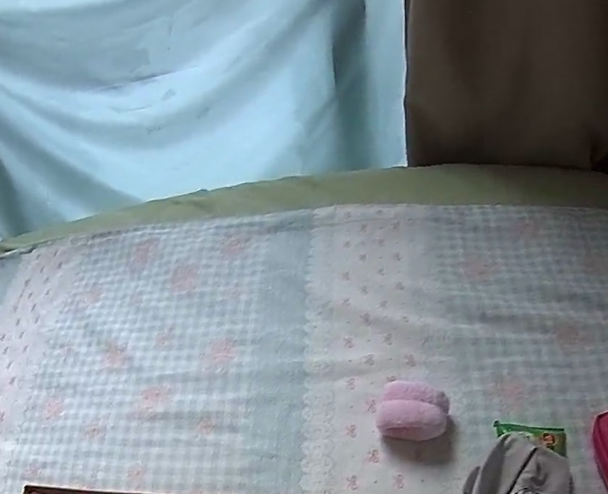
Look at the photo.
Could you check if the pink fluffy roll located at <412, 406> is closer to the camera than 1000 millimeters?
Yes.
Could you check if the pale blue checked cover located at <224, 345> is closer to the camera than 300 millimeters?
No.
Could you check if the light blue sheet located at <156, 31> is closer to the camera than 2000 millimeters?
Yes.
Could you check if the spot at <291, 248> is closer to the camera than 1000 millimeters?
Yes.
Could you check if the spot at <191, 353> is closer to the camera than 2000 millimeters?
Yes.
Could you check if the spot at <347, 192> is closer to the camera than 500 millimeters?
No.
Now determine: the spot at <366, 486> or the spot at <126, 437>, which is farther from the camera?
The spot at <126, 437>.
